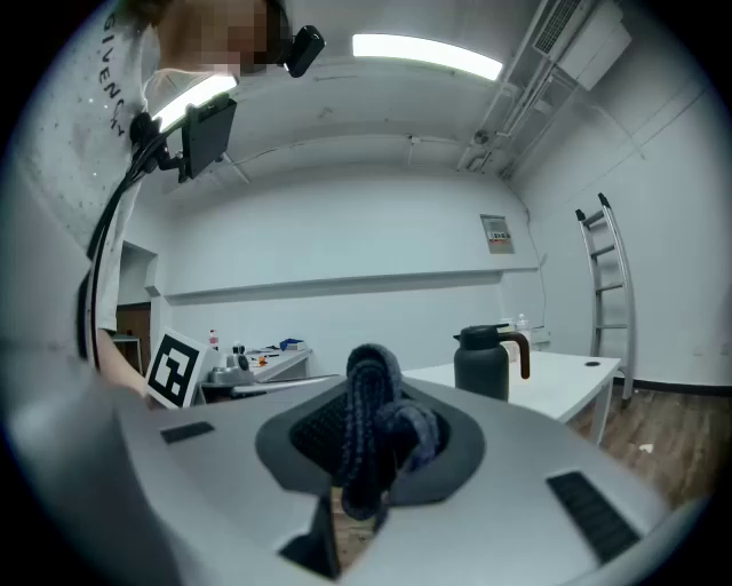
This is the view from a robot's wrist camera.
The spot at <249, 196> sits 78.2 in from the camera.
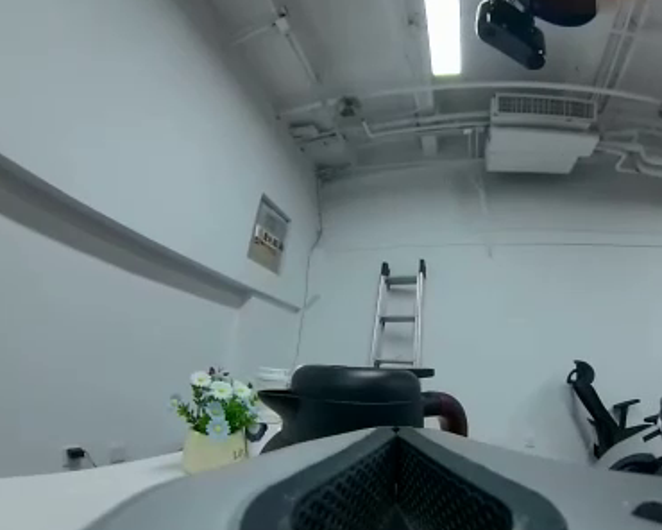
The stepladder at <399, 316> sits 91.6 in from the camera.
